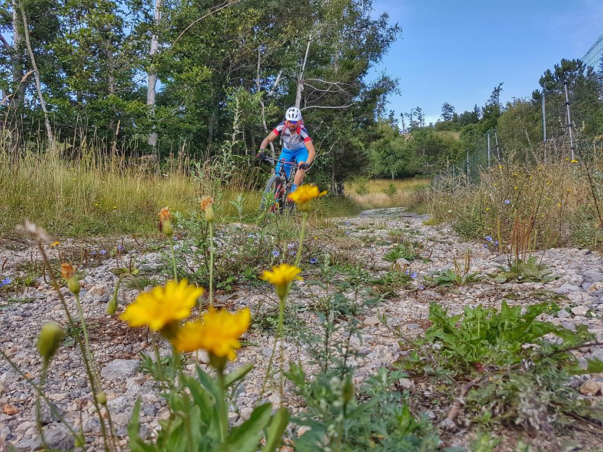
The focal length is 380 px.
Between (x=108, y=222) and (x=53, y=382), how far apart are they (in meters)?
2.87

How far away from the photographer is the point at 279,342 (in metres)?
1.54

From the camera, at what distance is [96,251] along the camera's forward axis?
2.72 meters

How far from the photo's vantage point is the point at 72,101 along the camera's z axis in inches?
350

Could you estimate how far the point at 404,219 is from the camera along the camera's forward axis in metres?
7.22

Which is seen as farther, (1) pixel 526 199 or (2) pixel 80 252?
(1) pixel 526 199

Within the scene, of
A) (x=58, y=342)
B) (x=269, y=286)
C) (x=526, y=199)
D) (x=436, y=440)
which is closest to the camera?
(x=58, y=342)

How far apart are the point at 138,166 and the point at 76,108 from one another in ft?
15.7

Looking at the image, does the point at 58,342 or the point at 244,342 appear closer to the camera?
the point at 58,342

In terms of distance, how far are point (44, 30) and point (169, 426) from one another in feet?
43.5

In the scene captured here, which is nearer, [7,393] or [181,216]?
[7,393]

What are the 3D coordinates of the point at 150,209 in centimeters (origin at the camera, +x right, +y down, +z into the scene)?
(-167, -19, 422)

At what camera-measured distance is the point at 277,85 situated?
43.5ft

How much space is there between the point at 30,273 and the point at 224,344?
2345 mm

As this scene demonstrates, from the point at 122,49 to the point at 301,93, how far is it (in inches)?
225

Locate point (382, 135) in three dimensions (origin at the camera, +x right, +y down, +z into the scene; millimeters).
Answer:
(3715, -4174, 17469)

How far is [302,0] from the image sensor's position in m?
12.8

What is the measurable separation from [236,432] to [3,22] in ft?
41.7

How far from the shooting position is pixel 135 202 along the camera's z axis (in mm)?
4312

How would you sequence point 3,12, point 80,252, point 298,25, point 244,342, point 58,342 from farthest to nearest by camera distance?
point 298,25
point 3,12
point 80,252
point 244,342
point 58,342

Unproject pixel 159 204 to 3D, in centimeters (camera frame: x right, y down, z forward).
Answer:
(-162, -25, 437)

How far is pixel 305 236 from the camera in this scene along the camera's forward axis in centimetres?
271

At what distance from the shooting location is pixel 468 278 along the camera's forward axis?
85.3 inches
